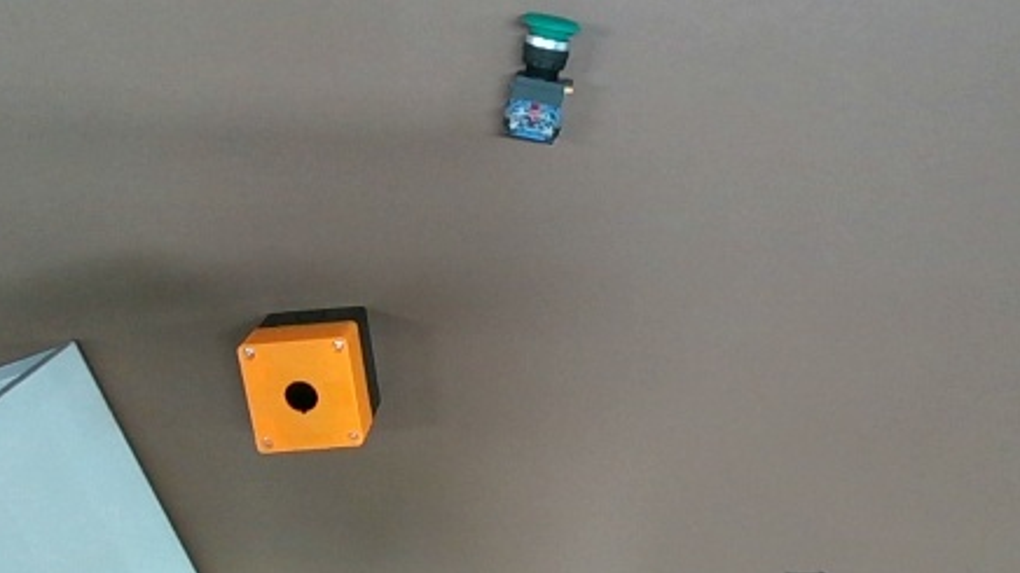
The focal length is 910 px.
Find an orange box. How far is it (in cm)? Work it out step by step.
Pixel: (305, 363)
Opposite edges: (247, 390), (372, 371)
Size in the image = √((372 - 247)² + (390 - 371)²) = 126 px
Real size ≈ 8.1 cm
Distance from the camera = focal length · real size / size in the image = 910 · 8.1 / 126 = 58.5 cm
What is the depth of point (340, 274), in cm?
63.4
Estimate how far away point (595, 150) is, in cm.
61.1
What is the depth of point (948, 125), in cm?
60.8
